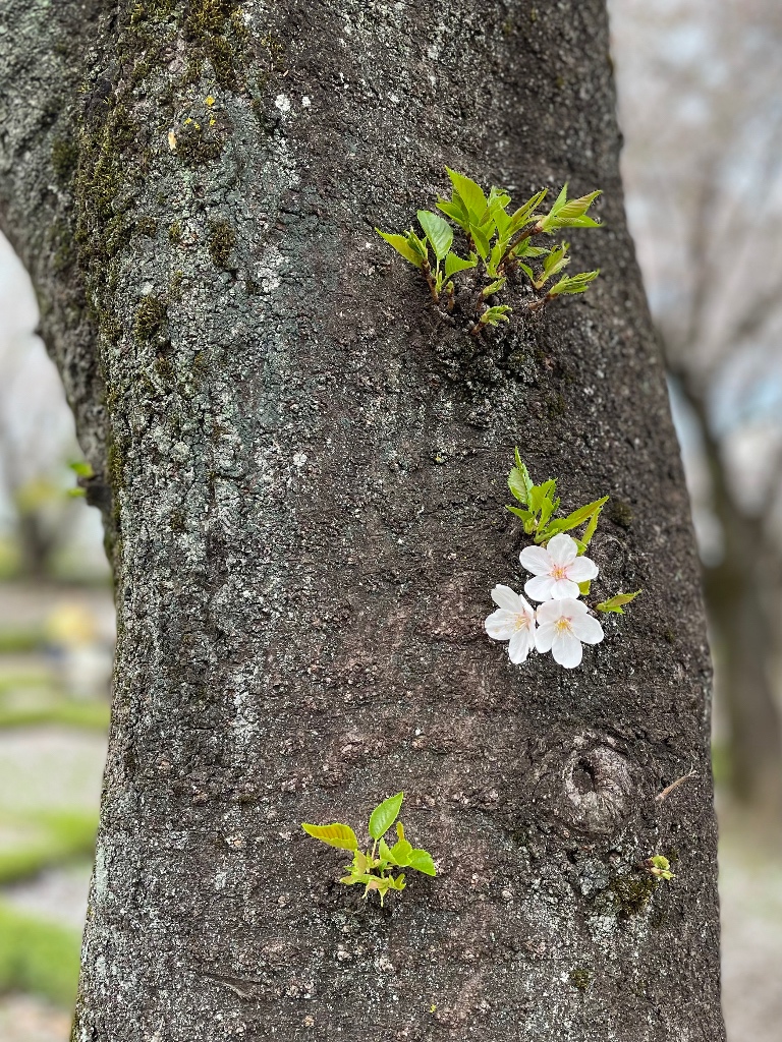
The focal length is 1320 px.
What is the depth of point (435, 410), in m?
0.59
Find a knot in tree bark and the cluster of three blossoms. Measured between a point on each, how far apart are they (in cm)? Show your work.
Knot in tree bark: pixel (587, 786), depth ≈ 58.1 cm
Cluster of three blossoms: pixel (554, 606), depth ≈ 56.6 cm
Offset across the image ≈ 8.2 cm
Depth offset = 58.1 - 56.6 = 1.5 cm
Straight-line distance = sqrt(offset across the image^2 + depth offset^2) = sqrt(8.2^2 + 1.5^2) = 8.3 cm
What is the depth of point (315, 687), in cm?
57.0
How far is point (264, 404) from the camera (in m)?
0.58
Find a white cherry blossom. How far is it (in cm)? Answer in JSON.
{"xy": [512, 623], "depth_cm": 57.6}
